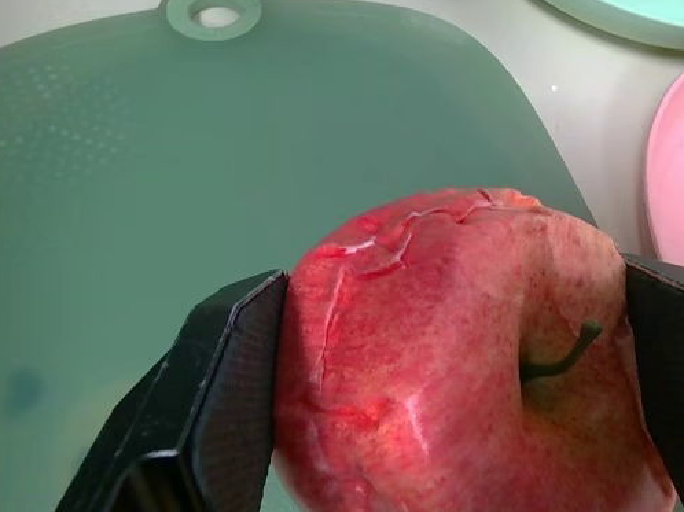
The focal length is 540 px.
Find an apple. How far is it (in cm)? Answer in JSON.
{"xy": [462, 437], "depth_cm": 6.9}
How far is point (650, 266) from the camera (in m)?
0.09
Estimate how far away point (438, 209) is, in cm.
9.1
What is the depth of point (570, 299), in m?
0.09
